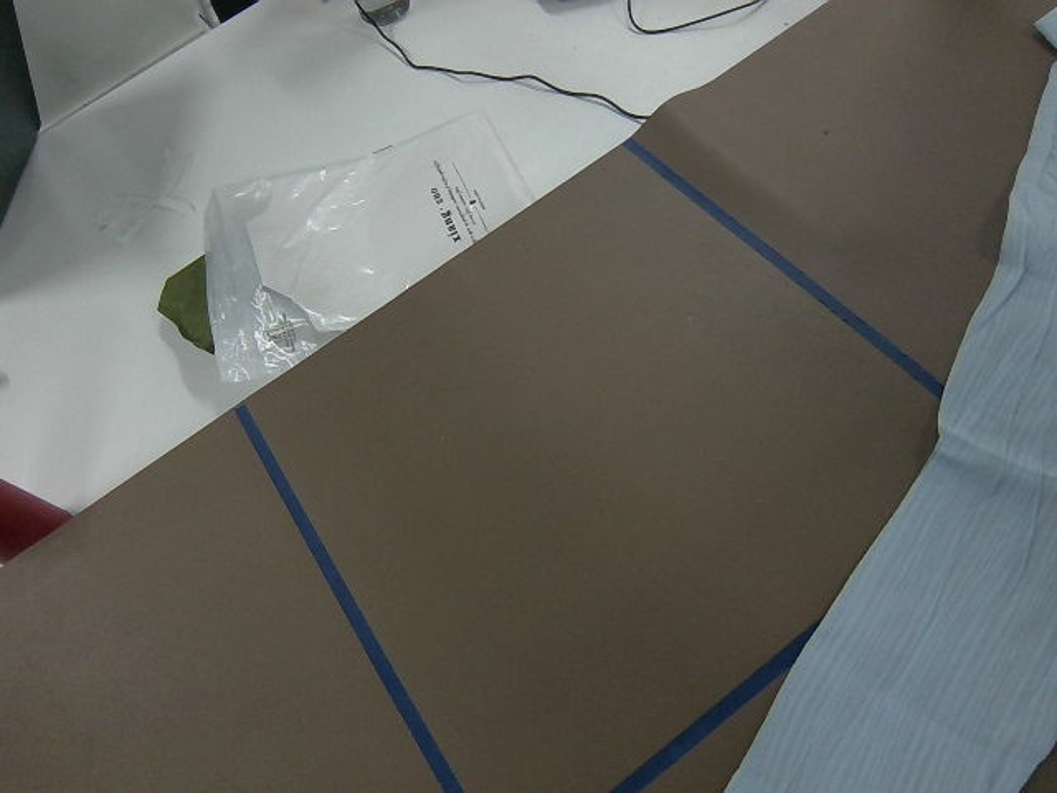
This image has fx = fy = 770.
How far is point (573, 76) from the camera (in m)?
0.887
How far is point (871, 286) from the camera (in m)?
0.561
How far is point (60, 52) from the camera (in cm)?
101.3
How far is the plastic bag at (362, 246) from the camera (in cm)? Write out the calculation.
True size: about 34.0 cm
Opposite edges: (209, 292), (529, 198)
Size in the image = sqrt((529 - 209)^2 + (292 - 198)^2) = 334 px
Depth = focal length * true size / size in the image = 770 * 34.0 / 334 = 78.4 cm
